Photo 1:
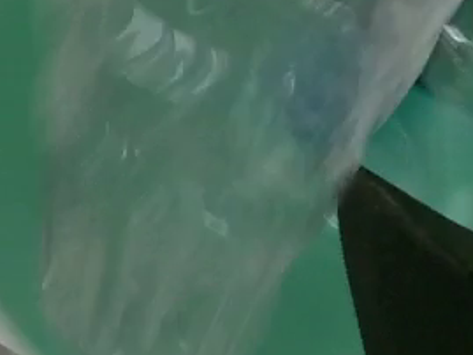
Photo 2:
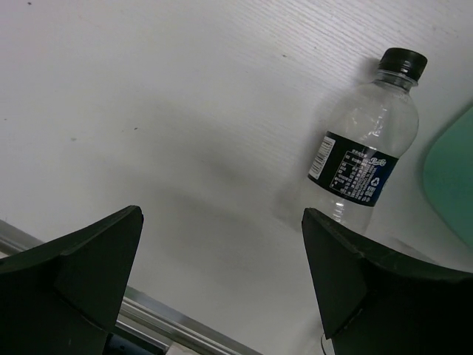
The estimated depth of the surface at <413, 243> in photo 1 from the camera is 10.9 cm.
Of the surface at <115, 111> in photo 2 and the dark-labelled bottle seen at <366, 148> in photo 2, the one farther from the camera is the surface at <115, 111> in photo 2.
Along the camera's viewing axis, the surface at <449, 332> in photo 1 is 9.8 cm out.
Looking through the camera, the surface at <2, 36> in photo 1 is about 27.6 cm away.
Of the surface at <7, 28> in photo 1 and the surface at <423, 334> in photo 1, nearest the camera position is the surface at <423, 334> in photo 1.
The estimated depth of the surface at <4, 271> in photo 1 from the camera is 28.9 cm.
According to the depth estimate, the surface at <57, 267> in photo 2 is 8.0 cm from the camera.
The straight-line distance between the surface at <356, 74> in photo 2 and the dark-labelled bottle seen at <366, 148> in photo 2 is 7.4 cm.
